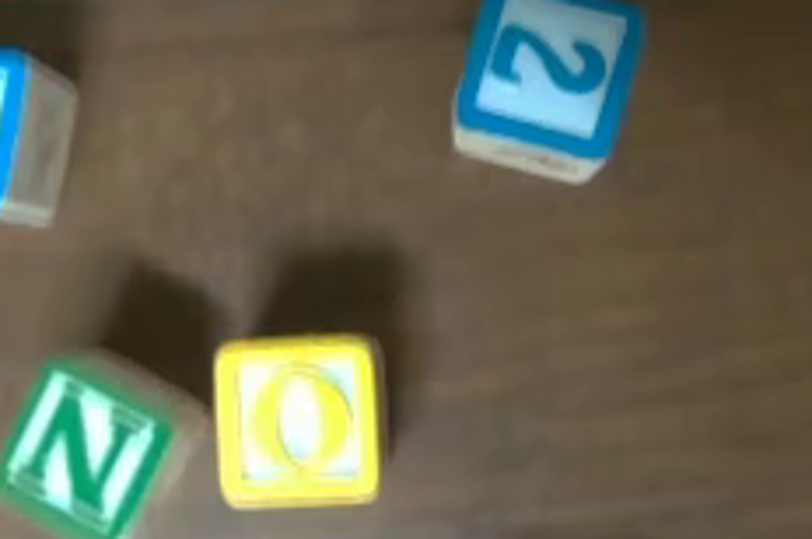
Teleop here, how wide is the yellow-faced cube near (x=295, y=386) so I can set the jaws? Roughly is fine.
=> Side to side, the width of the yellow-faced cube near (x=295, y=386) is about 3 centimeters.
